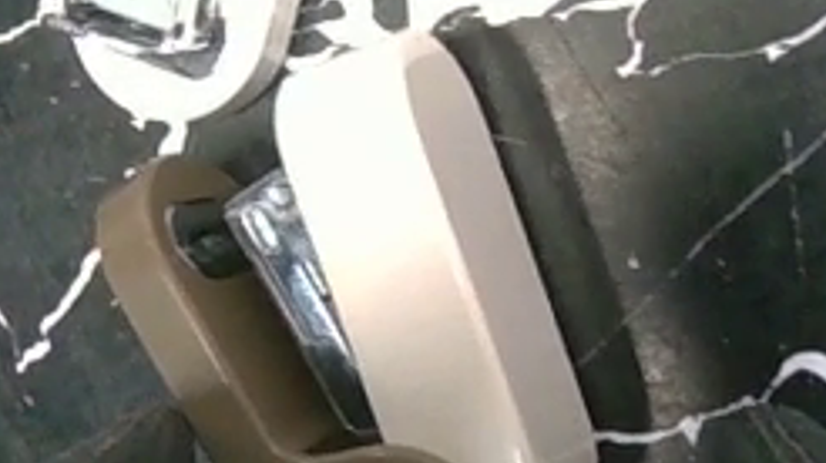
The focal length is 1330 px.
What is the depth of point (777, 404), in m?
0.152
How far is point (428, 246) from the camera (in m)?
0.139
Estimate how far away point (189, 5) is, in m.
0.152
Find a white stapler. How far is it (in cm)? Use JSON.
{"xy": [344, 320], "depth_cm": 14.1}
